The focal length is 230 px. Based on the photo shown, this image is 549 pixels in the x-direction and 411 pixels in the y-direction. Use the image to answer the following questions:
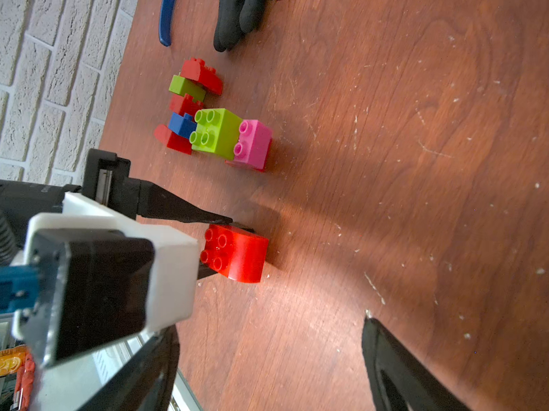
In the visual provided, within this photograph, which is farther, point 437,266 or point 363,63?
point 363,63

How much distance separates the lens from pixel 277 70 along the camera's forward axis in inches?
8.37

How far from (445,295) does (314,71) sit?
17.0 centimetres

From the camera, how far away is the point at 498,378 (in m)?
0.11

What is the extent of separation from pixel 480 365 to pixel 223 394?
0.628ft

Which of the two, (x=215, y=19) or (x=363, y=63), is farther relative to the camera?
(x=215, y=19)

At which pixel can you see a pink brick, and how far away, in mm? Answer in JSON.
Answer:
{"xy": [255, 142], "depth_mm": 174}

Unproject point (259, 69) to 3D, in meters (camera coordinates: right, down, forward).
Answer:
(-0.015, -0.126, 0.228)

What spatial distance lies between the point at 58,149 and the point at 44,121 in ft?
0.21

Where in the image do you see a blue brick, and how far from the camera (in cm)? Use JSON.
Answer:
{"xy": [180, 125], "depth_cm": 25.6}

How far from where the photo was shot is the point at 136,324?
8.2cm

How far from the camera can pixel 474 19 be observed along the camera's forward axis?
0.13 metres

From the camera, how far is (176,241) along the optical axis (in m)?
0.09

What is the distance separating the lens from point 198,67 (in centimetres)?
25.3

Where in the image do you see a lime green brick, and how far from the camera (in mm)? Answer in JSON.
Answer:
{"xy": [218, 136], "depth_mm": 167}

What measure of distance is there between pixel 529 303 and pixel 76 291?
0.572 ft

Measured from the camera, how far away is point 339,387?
147 mm

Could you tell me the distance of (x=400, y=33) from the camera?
0.493ft

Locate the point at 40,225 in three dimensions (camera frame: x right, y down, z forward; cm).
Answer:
(-8.2, 0.7, 8.0)

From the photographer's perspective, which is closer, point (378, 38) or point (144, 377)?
point (144, 377)
